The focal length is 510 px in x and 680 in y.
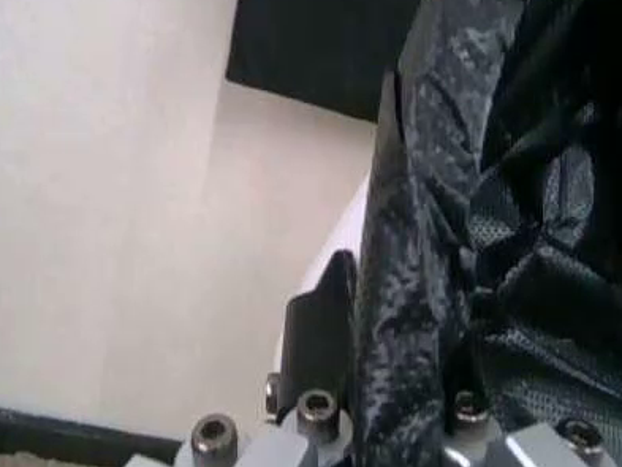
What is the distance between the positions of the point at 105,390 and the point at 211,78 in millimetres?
289

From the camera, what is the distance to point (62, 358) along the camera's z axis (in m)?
0.496

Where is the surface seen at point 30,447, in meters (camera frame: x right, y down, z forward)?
(-0.306, 0.175, 0.549)

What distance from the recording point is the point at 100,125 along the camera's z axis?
38.7 centimetres

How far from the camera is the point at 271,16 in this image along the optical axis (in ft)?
1.071

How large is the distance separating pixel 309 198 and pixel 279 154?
42 mm

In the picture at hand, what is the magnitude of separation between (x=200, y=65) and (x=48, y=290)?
0.707ft

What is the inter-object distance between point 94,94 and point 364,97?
194 millimetres

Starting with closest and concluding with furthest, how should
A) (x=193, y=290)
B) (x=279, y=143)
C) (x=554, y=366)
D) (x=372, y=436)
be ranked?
(x=372, y=436) < (x=554, y=366) < (x=279, y=143) < (x=193, y=290)

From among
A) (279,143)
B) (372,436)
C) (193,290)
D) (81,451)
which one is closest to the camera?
(372,436)

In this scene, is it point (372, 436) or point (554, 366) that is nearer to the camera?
point (372, 436)

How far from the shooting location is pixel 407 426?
0.087 metres

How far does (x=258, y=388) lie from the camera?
0.548m

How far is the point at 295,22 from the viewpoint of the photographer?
33.2 centimetres

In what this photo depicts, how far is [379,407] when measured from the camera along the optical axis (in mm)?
88

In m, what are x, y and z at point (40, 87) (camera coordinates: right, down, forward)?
(-0.190, -0.076, 0.368)

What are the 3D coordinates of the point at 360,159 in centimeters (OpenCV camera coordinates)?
(4.0, -4.5, 42.5)

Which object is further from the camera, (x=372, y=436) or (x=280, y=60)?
(x=280, y=60)

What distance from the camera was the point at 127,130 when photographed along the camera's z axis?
39.1cm

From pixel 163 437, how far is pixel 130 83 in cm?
32.5

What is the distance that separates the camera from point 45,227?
0.423 meters

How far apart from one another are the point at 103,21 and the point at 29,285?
0.665 feet

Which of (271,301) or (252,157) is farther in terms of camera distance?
(271,301)
